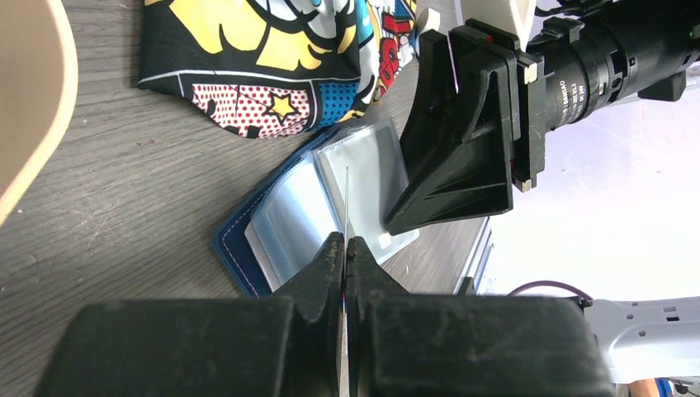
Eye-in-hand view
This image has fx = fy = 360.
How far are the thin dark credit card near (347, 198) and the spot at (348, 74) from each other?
approximately 7.1 centimetres
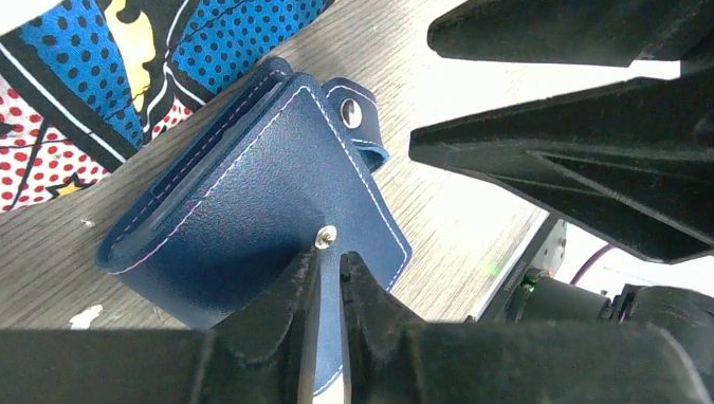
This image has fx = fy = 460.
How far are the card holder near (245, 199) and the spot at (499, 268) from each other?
approximately 27.0 centimetres
